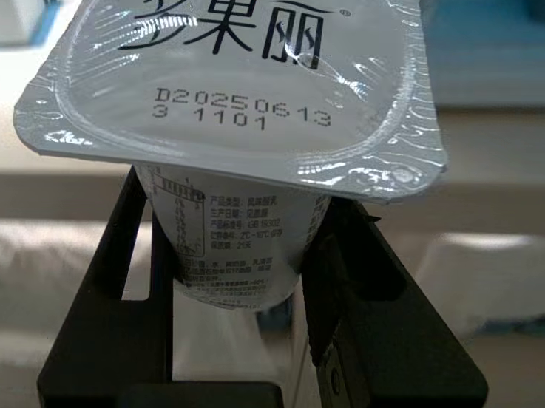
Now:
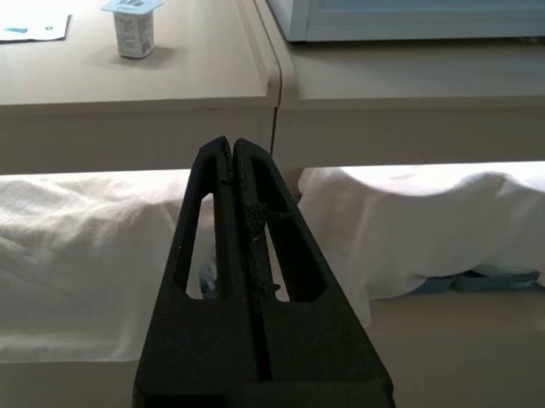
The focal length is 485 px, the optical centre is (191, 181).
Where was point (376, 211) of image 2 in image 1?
[439, 258]
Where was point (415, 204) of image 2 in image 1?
[481, 255]
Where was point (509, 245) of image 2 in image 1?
out of view
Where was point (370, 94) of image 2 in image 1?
[440, 177]
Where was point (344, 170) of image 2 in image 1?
hidden
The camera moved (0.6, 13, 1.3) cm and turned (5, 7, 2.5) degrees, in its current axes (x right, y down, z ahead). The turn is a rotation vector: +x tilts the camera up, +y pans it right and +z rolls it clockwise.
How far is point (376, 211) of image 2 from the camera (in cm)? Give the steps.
Match in image 1: (439, 258)
Lens distortion: small
Without the rotation = (439, 258) rotated by (-5, -7, -2.5) degrees = (375, 288)
Shift in y = 288 − 211 = 77 px
Pixels from centre = 288 − 181 = 107 px
Depth = (focal length × move down − pixels from centre × move ahead) ÷ shift = (485 × 13 − 107 × 1.3) ÷ 77 = (6305 − 139.1) ÷ 77 = 6165.9 ÷ 77 = 80.1 cm
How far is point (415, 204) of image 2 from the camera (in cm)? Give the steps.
Match in image 1: (481, 255)
Lens distortion: small
Without the rotation = (481, 255) rotated by (-5, -7, -2.5) degrees = (413, 282)
Shift in y = 282 − 204 = 78 px
Pixels from centre = 282 − 181 = 101 px
Depth = (focal length × move down − pixels from centre × move ahead) ÷ shift = (485 × 13 − 101 × 1.3) ÷ 78 = (6305 − 131.3) ÷ 78 = 6173.7 ÷ 78 = 79.1 cm
